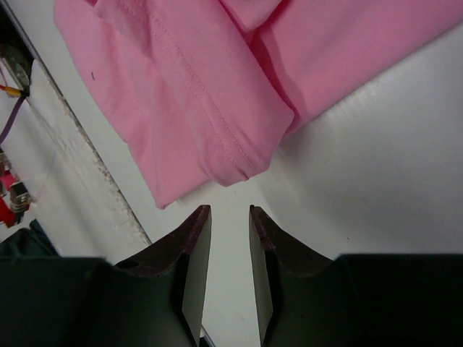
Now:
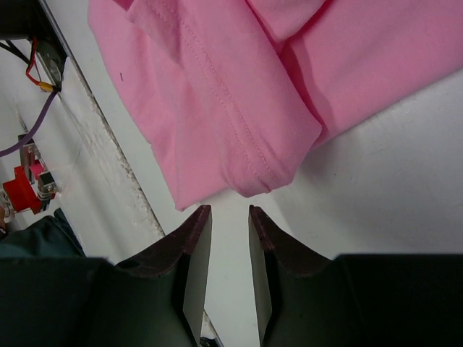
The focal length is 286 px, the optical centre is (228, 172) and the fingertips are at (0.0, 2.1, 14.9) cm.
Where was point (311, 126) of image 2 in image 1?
[284, 112]
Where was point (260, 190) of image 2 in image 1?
[238, 178]
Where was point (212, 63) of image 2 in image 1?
[184, 56]
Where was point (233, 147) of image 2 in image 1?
[209, 137]
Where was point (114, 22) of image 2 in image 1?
[82, 18]
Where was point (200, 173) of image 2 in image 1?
[179, 168]
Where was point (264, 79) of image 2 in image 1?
[236, 69]
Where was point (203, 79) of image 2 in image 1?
[176, 72]
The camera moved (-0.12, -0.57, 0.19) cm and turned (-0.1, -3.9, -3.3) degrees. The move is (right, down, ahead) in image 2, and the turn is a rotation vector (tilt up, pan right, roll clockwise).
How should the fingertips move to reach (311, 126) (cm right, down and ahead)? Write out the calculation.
Same point in image 1: (284, 112)
Lens distortion: small
With the camera's turn undone = (284, 112) rotated by (0.1, 3.9, 3.3) degrees = (308, 114)
Shift in y = 114 - 126 = -12 px
Pixels from centre = 114 - 172 = -58 px
Depth = (focal length * move down - pixels from centre * move ahead) / shift = (286 * (-0.57) - (-58) * 0.19) / (-12) = (-163.02 - (-11.02)) / (-12) = -152 / (-12) = 12.7 cm
Right of the camera = (x - centre x) * depth / focal length = (311 - 228) * 12.7 / 286 = 3.7 cm
Down from the camera = (y - centre y) * depth / focal length = (126 - 172) * 12.7 / 286 = -2.0 cm
Offset = (right, down, depth) - fingertips = (3.7, -2.0, 12.7) - (0.0, 2.1, 14.9) = (3.7, -4.1, -2.2) cm
Between the fingers? no
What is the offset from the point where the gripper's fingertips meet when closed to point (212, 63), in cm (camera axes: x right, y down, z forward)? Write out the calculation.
Same point in image 1: (184, 56)
Lens distortion: small
With the camera's turn undone = (184, 56) rotated by (0.1, 3.9, 3.3) degrees = (210, 55)
Shift in y = 55 - 63 = -8 px, too small to triangulate
Depth: about 14.8 cm
Right of the camera = (x - centre x) * depth / focal length = (212 - 228) * 14.8 / 286 = -0.8 cm
Down from the camera = (y - centre y) * depth / focal length = (63 - 172) * 14.8 / 286 = -5.6 cm
Offset = (right, down, depth) - fingertips = (-0.8, -5.6, 14.8) - (0.0, 2.1, 14.9) = (-0.8, -7.7, -0.1) cm
Between the fingers? no
